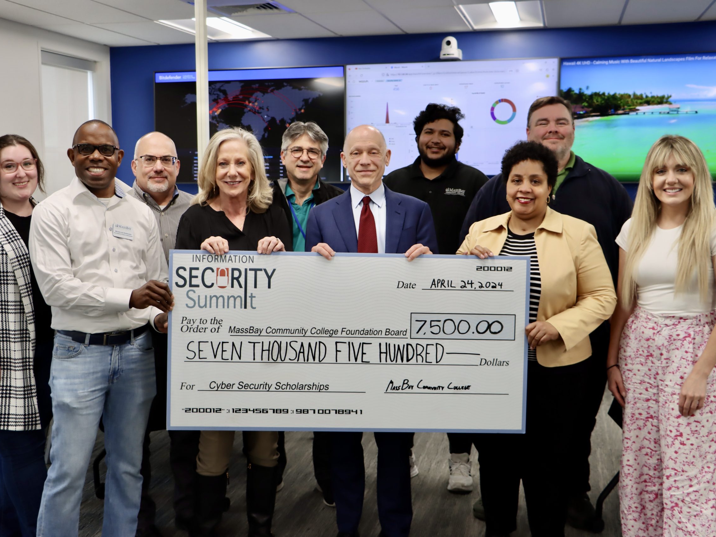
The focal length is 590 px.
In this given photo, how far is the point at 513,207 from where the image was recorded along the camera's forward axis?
2064mm

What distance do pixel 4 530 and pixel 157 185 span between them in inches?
59.2

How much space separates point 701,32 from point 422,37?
7.92 feet

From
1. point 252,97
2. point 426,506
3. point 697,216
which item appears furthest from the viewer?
point 252,97

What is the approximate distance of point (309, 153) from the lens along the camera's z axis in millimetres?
2690

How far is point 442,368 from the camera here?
2071 millimetres

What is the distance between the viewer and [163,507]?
268cm

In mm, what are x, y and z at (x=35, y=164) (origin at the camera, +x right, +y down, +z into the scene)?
(-1204, -389, 2171)

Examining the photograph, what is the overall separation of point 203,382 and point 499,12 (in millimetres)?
4286

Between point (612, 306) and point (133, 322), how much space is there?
1.60 metres

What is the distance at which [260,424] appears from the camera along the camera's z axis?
6.73 feet

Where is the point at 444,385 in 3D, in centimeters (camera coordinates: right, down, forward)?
(30, 41, 207)

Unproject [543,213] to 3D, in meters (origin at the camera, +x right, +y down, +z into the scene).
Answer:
(0.65, -0.19, 2.08)

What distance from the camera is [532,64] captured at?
545 cm

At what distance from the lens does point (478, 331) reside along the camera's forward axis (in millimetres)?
2049

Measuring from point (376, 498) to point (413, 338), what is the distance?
967mm

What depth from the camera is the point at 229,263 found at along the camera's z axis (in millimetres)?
1993

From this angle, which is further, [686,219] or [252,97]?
[252,97]

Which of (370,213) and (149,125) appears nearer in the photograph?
(370,213)

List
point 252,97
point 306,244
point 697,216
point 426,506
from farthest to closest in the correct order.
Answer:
point 252,97 → point 426,506 → point 306,244 → point 697,216

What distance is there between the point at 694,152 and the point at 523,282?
0.68 m

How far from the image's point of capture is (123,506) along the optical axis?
2.04 meters

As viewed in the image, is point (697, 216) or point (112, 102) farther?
point (112, 102)
